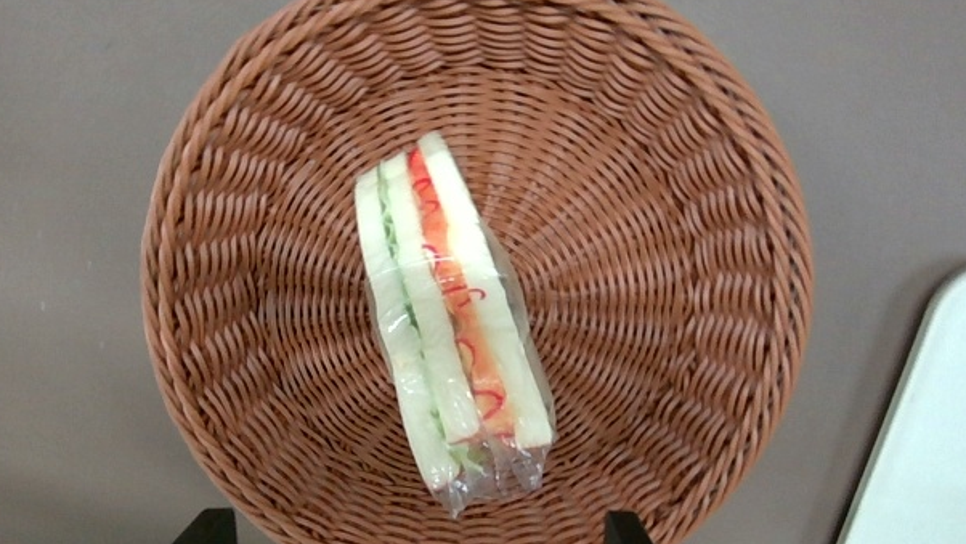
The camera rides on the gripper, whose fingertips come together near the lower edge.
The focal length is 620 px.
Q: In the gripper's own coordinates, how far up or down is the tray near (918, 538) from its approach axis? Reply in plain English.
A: From the hand camera's perspective, the tray is offset from the gripper centerline by 10.0 cm down.
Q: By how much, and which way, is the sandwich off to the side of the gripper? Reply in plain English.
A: To line the gripper up with the sandwich, it needs to move 0.5 cm right.
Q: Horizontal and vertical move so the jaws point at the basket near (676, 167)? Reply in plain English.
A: To face the basket head-on, the hand should translate 10.8 cm right and 10.1 cm up.
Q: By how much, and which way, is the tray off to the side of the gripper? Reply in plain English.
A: Measured sideways from the fingers, the position of the tray is 26.5 cm right.
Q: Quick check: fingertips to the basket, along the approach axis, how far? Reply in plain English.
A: The fingertips would come level with the basket after a forward move of 14.3 cm.
